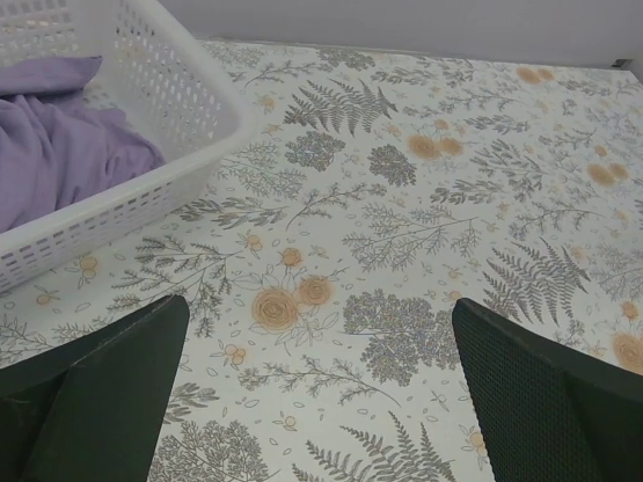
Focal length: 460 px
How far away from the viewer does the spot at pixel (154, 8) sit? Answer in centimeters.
40.2 cm
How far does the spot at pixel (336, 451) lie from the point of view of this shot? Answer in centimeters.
33.5 cm
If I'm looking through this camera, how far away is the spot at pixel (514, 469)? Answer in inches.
3.9 in
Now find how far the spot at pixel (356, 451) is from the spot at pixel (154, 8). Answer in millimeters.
408 mm
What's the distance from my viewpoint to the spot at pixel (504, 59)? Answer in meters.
0.757 m
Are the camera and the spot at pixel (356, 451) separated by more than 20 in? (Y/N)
N
